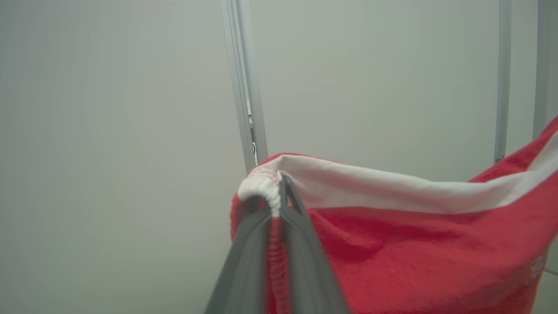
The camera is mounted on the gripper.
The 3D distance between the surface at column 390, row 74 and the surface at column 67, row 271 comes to 116 centimeters.
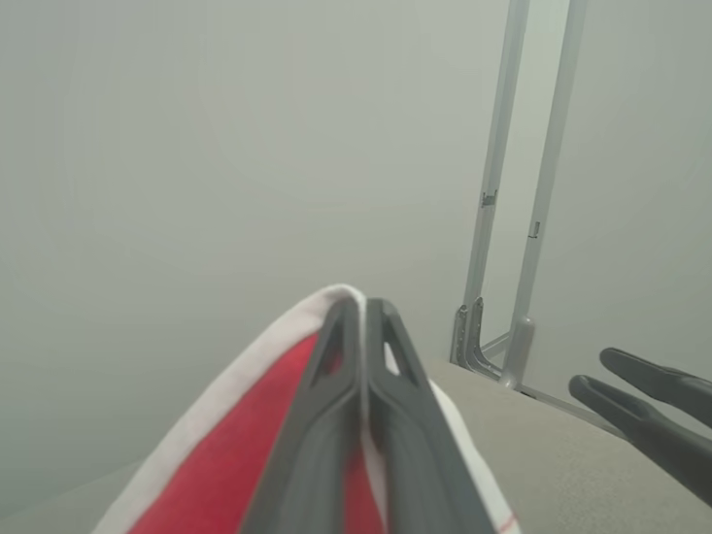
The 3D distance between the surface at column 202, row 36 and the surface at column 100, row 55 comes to 10 centimeters.
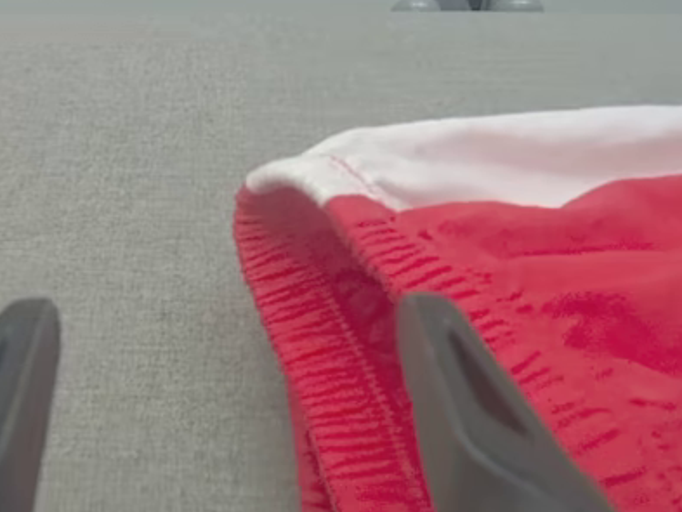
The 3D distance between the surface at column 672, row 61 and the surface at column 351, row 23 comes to 12 centimeters.
